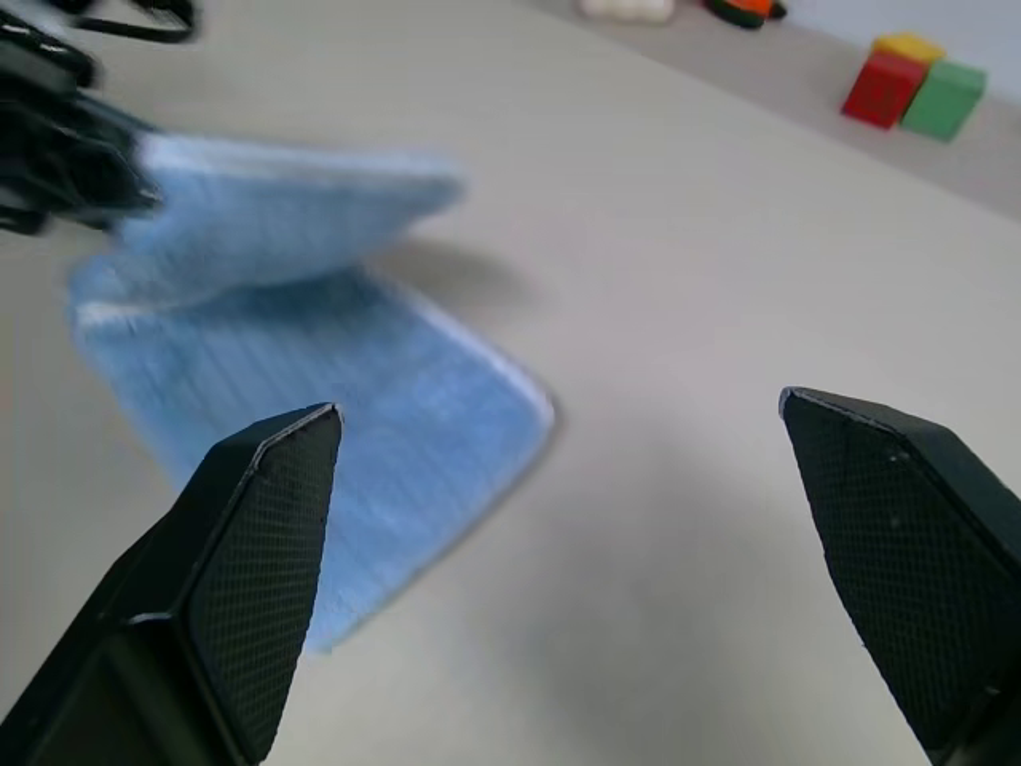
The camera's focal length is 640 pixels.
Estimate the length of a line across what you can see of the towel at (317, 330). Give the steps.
True size: about 15.3 cm
Edge pixels: (160, 134), (473, 524)
Size in pixels = sqrt((473 - 160)^2 + (524 - 134)^2) = 500 px
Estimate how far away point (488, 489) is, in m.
0.230
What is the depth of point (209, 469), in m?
0.072
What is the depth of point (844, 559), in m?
0.084
